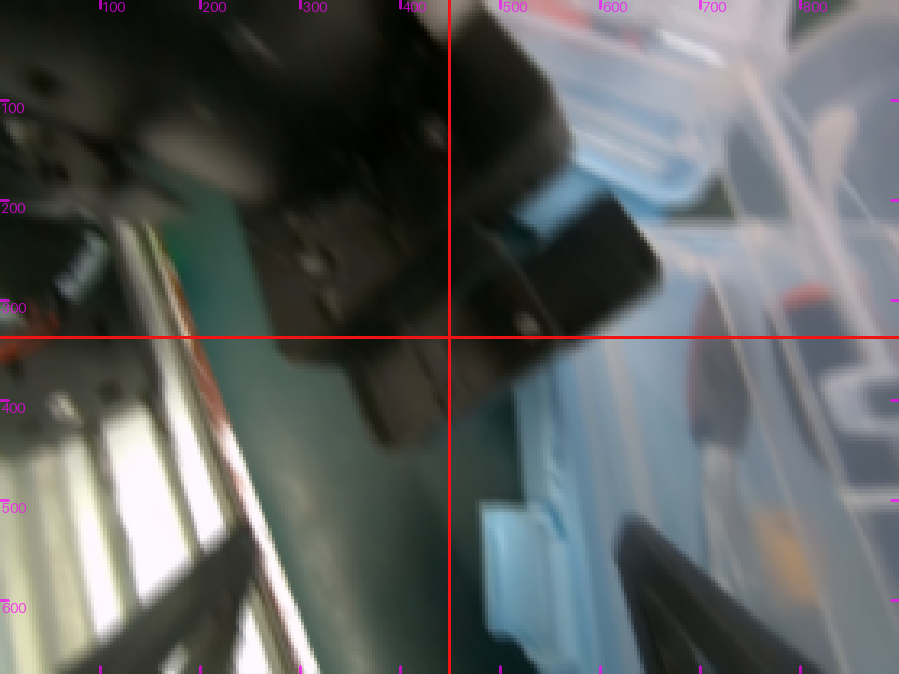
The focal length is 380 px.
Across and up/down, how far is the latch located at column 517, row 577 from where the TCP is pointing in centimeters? right 4.4 cm / down 9.0 cm
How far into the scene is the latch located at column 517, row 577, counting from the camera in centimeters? approx. 18.0 cm
